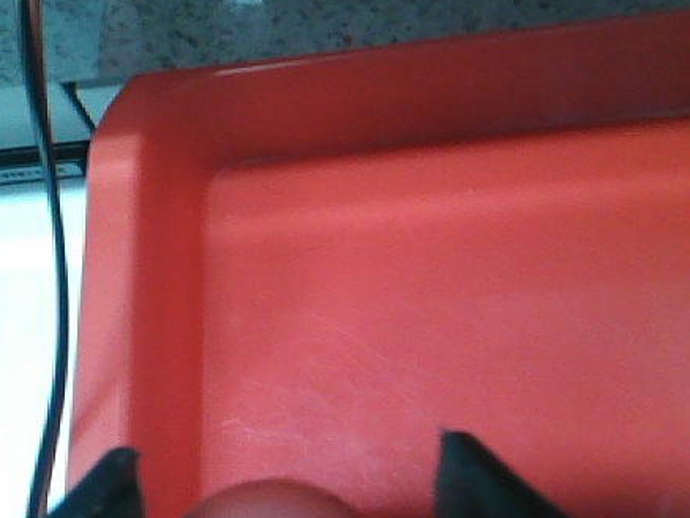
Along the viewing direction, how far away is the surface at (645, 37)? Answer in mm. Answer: ~194 mm
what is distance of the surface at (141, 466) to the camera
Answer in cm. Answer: ~16.6 cm
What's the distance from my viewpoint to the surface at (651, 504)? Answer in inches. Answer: ~7.2 in
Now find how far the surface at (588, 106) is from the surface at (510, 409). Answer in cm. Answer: ~8.5 cm
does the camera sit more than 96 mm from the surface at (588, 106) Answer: Yes
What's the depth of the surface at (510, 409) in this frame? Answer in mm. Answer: ~194 mm
